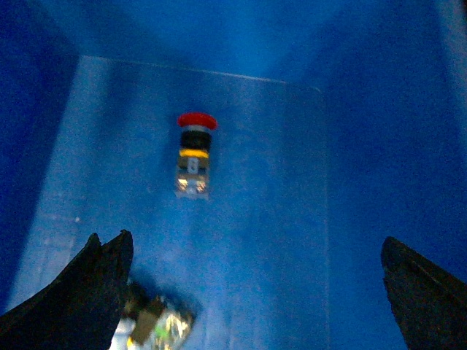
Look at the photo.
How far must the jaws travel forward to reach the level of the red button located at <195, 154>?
I'd say 183 millimeters.
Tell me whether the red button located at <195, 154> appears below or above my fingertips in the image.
The red button located at <195, 154> appears above the fingertips in the image.
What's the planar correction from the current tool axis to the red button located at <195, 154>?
You'd move 46 millimeters left and 53 millimeters down.
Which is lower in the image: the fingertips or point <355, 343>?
In the image, point <355, 343> appears lower than the fingertips.
